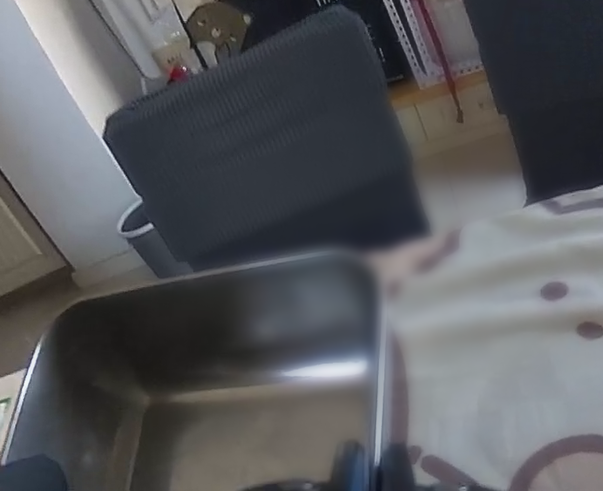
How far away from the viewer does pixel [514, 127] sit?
93.1 cm
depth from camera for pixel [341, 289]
18.4 cm
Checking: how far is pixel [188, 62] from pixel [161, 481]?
238.0 cm
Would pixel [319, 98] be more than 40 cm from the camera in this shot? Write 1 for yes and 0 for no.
1
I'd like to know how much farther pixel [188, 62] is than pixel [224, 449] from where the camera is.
221.5 cm
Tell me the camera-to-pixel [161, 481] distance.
19.1 cm
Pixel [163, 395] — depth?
21.3 cm
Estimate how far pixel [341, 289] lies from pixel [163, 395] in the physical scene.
7.5 cm
